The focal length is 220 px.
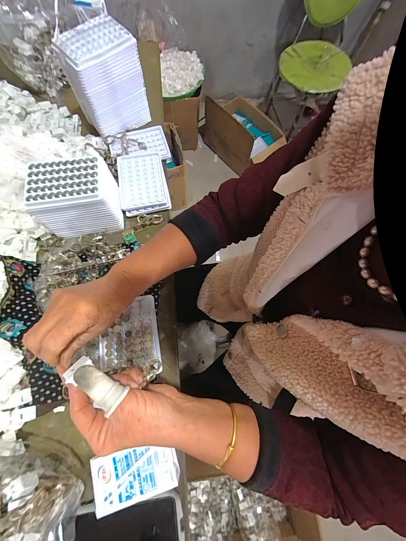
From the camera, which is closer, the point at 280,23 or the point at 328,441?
the point at 328,441

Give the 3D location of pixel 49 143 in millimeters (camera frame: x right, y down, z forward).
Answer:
(-317, -264, 464)

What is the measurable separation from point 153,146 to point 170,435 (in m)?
0.550

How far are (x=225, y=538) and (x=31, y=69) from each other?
1428 millimetres

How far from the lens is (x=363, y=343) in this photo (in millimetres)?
181

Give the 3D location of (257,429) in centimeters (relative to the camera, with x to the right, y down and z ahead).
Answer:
(6.2, 18.3, 25.7)

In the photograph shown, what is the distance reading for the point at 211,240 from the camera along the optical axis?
1.199ft

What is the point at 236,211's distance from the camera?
333 millimetres

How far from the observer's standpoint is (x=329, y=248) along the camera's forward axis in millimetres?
211

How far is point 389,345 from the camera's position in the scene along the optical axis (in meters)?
0.170

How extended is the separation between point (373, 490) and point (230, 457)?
131 millimetres

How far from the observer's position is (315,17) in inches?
36.63

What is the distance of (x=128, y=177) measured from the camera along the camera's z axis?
47.7cm

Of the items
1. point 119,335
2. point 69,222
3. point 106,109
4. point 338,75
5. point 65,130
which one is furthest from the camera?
point 338,75

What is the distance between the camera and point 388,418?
17.7 centimetres

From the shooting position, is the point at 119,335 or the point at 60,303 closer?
the point at 60,303

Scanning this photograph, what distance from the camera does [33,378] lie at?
0.338 meters

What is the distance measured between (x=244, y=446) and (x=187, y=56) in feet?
5.151

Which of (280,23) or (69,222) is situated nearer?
(69,222)

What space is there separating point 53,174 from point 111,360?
0.330m

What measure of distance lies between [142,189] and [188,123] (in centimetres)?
100.4

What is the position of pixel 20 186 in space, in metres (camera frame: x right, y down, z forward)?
(-0.340, -0.156, 0.416)

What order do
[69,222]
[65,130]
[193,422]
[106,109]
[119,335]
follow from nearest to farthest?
[193,422], [119,335], [69,222], [106,109], [65,130]
